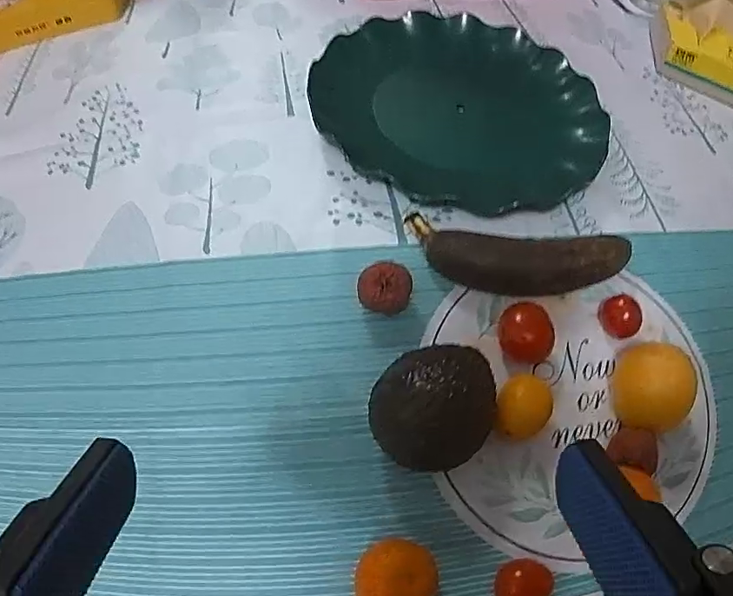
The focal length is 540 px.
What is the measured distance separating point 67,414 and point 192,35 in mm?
381

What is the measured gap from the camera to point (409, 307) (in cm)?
32.1

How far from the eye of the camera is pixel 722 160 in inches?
16.21

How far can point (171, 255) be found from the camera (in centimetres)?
33.2

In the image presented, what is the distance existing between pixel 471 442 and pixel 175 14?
1.678 ft

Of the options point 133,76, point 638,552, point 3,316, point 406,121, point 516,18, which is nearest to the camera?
point 638,552

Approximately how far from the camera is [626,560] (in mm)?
78

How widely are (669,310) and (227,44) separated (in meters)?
0.440

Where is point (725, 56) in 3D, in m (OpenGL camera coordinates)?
(0.377, 0.248, -0.422)

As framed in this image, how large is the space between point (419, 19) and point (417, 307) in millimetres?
289

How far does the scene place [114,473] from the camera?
9.7cm

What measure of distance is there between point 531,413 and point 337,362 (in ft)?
0.364

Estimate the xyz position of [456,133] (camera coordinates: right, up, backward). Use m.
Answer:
(0.069, 0.125, -0.391)

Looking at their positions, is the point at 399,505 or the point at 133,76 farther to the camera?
the point at 133,76

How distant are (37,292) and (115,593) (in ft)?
0.670

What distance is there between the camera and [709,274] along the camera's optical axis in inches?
13.63

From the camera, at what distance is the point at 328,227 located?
348 millimetres

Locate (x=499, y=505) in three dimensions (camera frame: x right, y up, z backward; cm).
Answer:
(7.2, -11.0, -26.4)

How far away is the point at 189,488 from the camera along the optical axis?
26.0 centimetres

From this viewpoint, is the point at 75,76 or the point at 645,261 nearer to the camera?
the point at 645,261

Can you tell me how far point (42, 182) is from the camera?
363 mm

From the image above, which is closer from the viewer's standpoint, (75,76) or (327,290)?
(327,290)

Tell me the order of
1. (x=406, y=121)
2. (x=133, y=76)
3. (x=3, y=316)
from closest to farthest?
(x=3, y=316), (x=406, y=121), (x=133, y=76)
